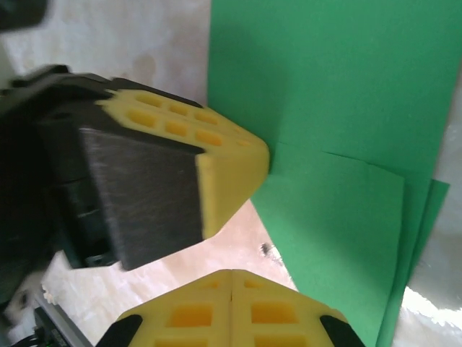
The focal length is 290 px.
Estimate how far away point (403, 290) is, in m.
0.095
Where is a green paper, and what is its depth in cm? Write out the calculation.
Position in the image: (329, 209)
Endpoints: (268, 229), (395, 261)
Span in the image = √((395 - 268)² + (261 - 229)²) = 131 px
True span ≈ 5.1 cm
Distance from the camera = focal length · true span / span in the image = 290 · 5.1 / 131 = 11.3 cm
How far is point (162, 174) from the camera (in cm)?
8.8
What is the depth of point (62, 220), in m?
0.089
